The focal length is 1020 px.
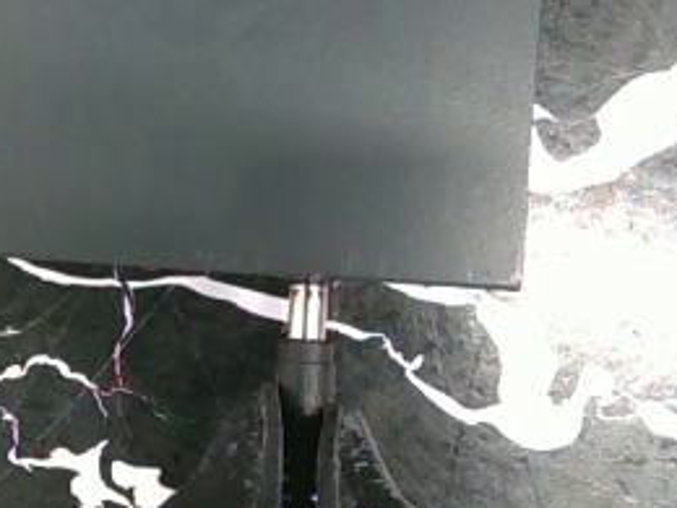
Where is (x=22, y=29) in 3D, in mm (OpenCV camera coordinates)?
(-43, -30, 137)

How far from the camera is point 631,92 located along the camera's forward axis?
0.160 meters

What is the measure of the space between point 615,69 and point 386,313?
5.2 cm

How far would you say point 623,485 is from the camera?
0.519 feet

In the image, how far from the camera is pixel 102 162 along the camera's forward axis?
0.136 meters

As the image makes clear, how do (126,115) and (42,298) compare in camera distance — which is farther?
(42,298)

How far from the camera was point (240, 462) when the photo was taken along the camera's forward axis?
0.116m

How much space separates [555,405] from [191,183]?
0.067 meters

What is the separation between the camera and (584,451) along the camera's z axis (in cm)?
15.9

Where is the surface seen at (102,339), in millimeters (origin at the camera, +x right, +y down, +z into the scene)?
(-38, 14, 163)

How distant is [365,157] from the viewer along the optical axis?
0.441 ft

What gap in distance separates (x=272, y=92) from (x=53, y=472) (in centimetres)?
7.3

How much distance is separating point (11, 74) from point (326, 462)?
67 mm

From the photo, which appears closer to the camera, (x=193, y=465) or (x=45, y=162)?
(x=45, y=162)

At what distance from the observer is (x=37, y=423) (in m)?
0.163

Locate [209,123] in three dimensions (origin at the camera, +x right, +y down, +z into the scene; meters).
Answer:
(-0.017, -0.017, 0.135)

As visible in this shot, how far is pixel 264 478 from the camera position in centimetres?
11.3

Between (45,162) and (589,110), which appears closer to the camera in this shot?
(45,162)

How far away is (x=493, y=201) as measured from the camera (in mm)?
134

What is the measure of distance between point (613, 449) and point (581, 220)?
0.119 feet
